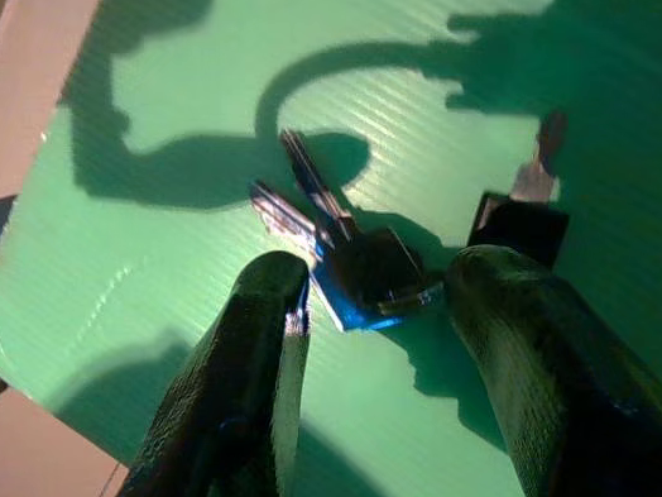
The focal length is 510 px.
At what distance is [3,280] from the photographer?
0.552 feet

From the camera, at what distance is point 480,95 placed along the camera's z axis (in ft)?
0.40

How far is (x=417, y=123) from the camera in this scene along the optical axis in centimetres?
12.7

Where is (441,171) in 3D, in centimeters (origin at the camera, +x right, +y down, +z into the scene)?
(2.8, -1.9, 12.8)

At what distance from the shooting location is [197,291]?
0.491ft

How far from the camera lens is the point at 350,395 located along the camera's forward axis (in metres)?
0.14

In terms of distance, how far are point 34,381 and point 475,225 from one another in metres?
0.15

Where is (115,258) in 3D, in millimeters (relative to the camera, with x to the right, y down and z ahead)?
(-65, 3, 155)

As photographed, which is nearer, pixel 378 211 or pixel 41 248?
pixel 378 211

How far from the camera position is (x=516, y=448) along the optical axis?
79mm

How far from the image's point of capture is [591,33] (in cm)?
11.6

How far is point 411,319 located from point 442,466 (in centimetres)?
4.1

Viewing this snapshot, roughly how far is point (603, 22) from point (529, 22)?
0.66 inches

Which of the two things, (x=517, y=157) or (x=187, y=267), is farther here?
(x=187, y=267)

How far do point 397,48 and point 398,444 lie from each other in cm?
10.5

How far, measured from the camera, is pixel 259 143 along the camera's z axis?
0.14 metres

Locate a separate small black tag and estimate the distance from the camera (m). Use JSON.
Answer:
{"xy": [521, 224], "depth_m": 0.126}

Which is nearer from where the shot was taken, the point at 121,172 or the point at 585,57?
the point at 585,57
